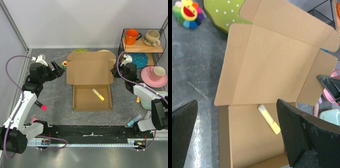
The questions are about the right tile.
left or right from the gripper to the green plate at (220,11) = Left.
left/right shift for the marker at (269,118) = 10.1 cm to the right.
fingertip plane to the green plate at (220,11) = 33.6 cm.
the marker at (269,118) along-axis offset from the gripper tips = 11.4 cm.
